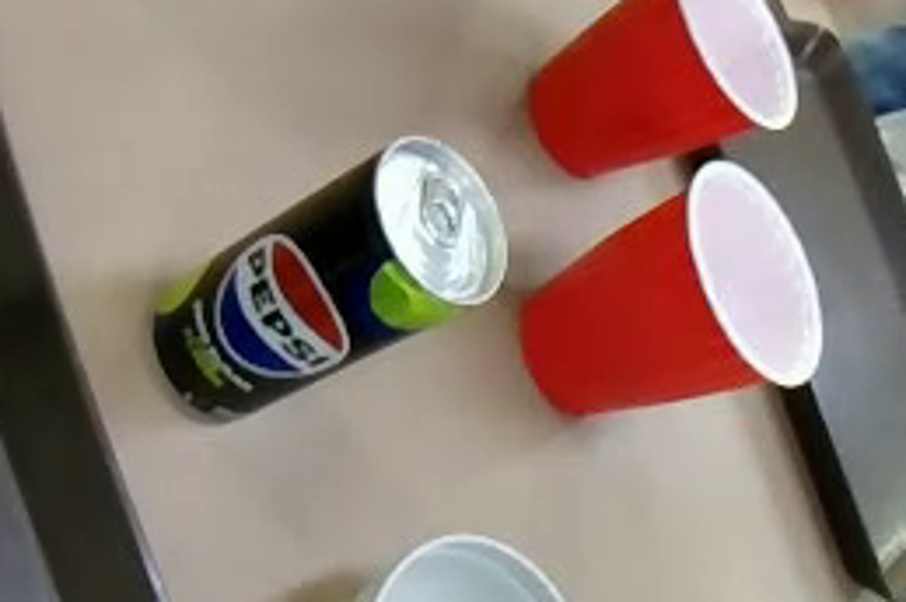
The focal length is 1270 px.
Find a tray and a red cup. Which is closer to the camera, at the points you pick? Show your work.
Tray: pixel (893, 435), depth ≈ 87.4 cm
Red cup: pixel (683, 68), depth ≈ 56.4 cm
Comparison: 56.4 < 87.4
Closer to the camera: red cup
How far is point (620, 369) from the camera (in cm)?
53.3
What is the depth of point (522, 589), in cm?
46.0
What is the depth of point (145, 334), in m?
0.40
